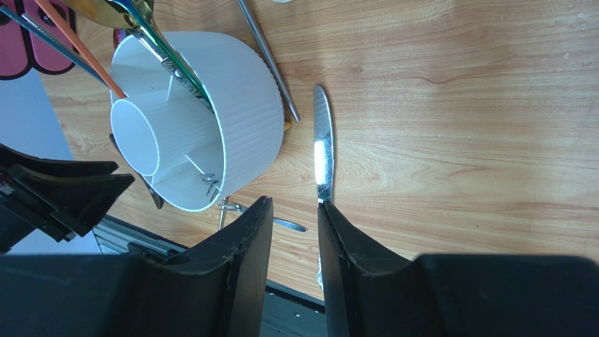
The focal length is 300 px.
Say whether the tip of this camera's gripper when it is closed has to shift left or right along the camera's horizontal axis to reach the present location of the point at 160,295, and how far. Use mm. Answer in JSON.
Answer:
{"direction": "left", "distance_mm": 17}

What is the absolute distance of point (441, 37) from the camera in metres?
0.196

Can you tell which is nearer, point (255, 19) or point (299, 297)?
point (255, 19)

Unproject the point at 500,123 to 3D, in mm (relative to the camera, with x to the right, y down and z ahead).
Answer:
(134, -28, 195)

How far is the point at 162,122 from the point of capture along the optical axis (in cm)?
22.5

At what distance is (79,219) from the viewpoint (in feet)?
1.102

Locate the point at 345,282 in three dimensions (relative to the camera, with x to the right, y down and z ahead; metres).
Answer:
(0.010, 0.022, 0.059)

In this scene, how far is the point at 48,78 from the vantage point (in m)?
0.593

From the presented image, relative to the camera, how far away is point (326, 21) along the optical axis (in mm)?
236

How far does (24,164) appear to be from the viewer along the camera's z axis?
0.319 meters

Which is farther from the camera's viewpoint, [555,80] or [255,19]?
[255,19]

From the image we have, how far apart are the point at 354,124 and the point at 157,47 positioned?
0.156 meters

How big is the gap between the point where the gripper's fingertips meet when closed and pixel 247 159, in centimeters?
9.7

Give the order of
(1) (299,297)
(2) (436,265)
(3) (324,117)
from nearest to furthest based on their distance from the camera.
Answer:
(2) (436,265), (3) (324,117), (1) (299,297)

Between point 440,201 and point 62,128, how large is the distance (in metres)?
0.751

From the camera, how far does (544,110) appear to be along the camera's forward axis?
0.180 meters

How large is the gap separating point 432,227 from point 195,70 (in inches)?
8.61

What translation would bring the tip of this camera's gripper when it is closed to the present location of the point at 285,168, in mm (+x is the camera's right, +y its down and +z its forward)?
(-10, -16, 169)

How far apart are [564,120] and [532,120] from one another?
0.015 metres

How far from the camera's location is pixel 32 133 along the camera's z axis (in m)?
0.621

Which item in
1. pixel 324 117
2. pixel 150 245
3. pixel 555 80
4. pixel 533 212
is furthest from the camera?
pixel 150 245

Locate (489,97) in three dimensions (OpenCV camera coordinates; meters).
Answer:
(0.125, -0.046, 0.194)

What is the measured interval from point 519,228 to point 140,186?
53.8cm

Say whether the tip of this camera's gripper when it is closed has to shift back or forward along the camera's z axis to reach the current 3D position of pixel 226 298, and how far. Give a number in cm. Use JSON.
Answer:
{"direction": "back", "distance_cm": 9.1}

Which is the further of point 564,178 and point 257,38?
point 257,38

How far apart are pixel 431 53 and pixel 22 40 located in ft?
1.729

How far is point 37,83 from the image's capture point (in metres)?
0.617
